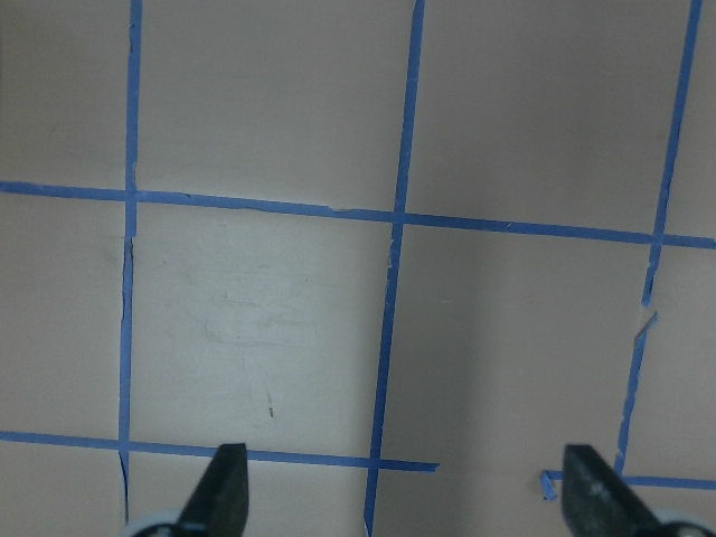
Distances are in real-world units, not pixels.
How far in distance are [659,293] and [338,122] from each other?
33.8 centimetres

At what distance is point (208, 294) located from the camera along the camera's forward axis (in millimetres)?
477

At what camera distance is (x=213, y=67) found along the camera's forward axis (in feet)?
1.472

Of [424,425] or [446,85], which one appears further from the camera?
[424,425]

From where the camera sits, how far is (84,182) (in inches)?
18.10

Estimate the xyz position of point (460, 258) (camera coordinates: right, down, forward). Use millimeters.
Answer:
(91, -11, 477)

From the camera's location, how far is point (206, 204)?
465 mm

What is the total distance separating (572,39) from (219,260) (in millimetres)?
368

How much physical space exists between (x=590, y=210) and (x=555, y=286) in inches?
2.99

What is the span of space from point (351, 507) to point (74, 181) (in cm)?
40.0

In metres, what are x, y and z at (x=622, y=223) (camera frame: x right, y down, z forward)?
(0.240, -0.044, 0.476)

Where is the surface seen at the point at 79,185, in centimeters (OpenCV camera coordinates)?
(-24.9, -7.6, 46.0)

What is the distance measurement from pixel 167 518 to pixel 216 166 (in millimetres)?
343

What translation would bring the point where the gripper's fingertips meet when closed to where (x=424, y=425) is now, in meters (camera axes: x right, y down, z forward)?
(0.049, 0.092, 0.339)

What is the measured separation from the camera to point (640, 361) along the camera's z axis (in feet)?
1.624

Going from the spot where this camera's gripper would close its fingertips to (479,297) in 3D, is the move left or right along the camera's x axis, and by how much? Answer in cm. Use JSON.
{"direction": "right", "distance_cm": 9.8}

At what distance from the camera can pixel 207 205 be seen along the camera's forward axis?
1.526 feet

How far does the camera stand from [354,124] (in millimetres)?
458

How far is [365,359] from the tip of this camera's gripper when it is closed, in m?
0.330

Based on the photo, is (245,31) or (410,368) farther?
(410,368)

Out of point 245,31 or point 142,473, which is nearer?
point 245,31

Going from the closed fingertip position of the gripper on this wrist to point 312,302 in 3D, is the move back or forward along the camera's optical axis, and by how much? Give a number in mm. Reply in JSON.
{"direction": "forward", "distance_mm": 320}

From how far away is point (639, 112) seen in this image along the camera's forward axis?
18.20 inches

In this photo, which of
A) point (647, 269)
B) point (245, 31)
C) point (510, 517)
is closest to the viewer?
point (245, 31)

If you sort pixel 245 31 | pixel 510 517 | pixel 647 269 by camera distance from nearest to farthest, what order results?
1. pixel 245 31
2. pixel 647 269
3. pixel 510 517

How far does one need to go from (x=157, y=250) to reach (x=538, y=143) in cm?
35.6

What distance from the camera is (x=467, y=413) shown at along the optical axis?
49.9cm
